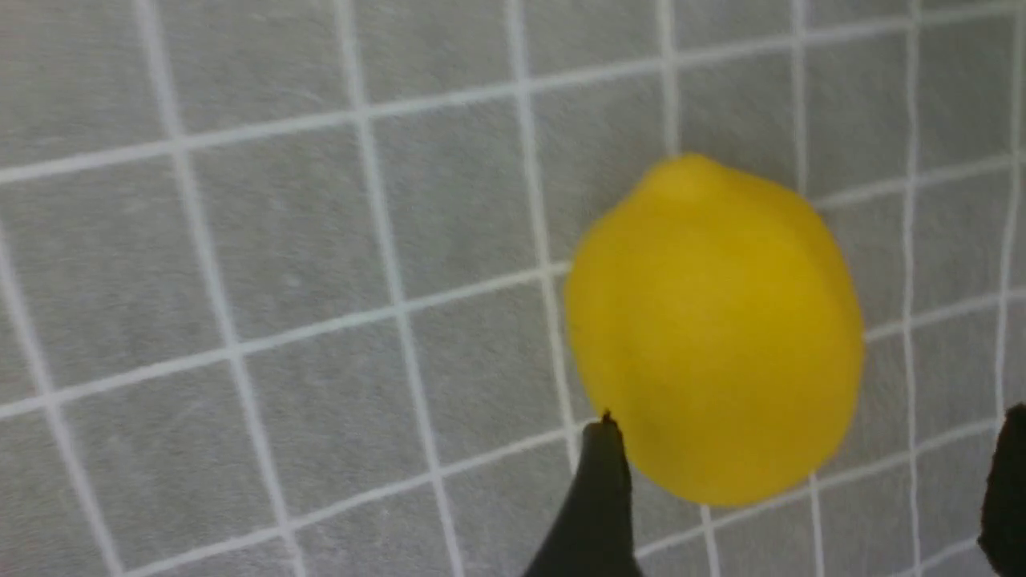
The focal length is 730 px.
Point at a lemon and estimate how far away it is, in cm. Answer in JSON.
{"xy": [713, 329], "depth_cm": 14.7}
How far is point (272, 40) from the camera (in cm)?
16.1
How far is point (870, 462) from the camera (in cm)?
25.1
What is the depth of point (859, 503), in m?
0.254
